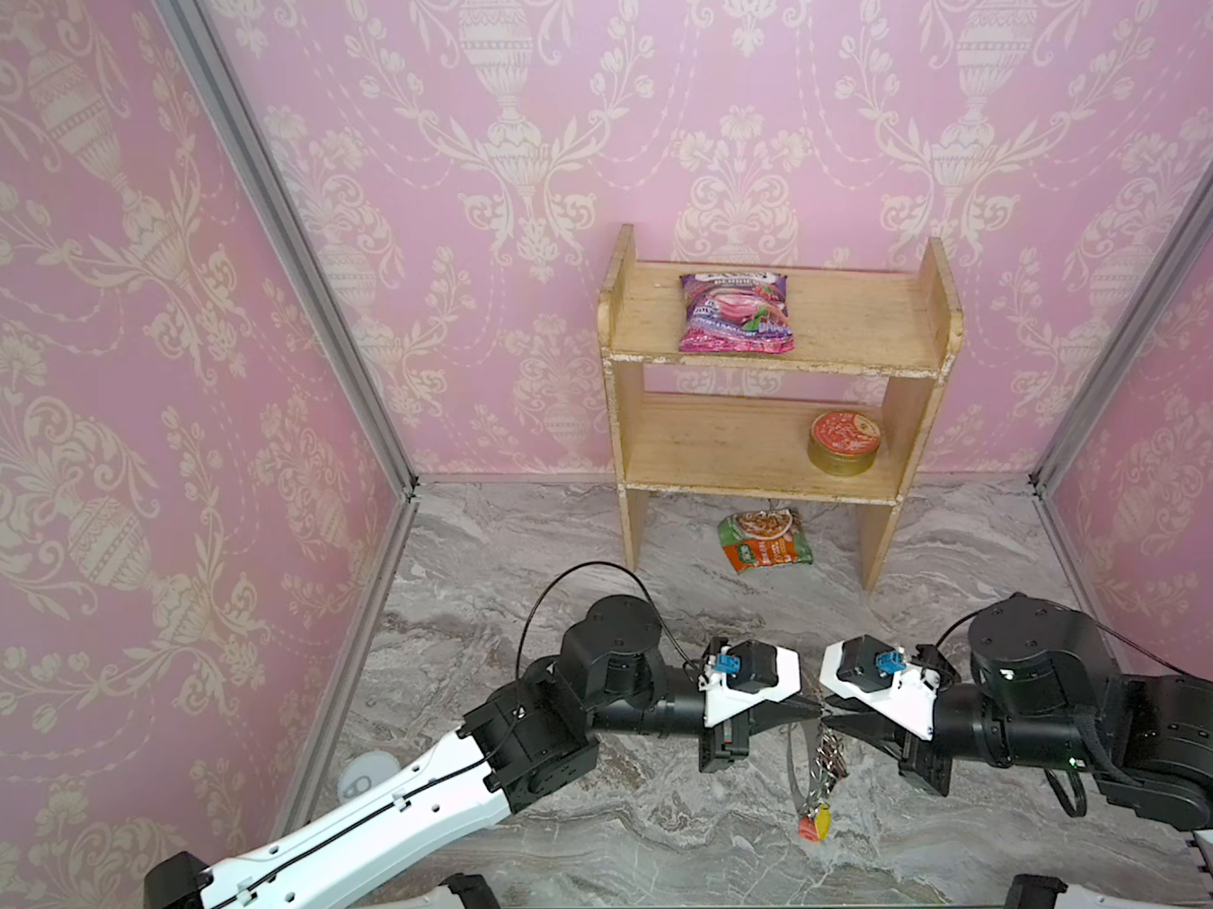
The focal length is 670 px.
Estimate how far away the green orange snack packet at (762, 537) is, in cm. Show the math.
Edges: (721, 541), (802, 533)
True span ≈ 13.7 cm
Span in the image = √((802 − 721)² + (541 − 533)²) = 81 px
Depth = focal length × true span ÷ span in the image = 670 × 13.7 ÷ 81 = 113.3 cm
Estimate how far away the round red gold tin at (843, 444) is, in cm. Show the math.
Edges: (809, 434), (877, 454)
True span ≈ 9.8 cm
Span in the image = √((877 − 809)² + (454 − 434)²) = 71 px
Depth = focal length × true span ÷ span in the image = 670 × 9.8 ÷ 71 = 92.5 cm
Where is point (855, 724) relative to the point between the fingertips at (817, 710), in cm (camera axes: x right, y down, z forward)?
2.2, -0.2, -4.9
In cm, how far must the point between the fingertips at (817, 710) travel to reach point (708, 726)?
10.5
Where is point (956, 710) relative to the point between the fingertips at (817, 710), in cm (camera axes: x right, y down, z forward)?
8.1, -2.6, -9.9
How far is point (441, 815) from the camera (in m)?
0.45
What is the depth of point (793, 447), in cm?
98.2
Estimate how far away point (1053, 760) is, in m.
0.44
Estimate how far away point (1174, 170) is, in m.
0.86
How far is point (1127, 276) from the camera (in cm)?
96.9
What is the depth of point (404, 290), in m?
0.99
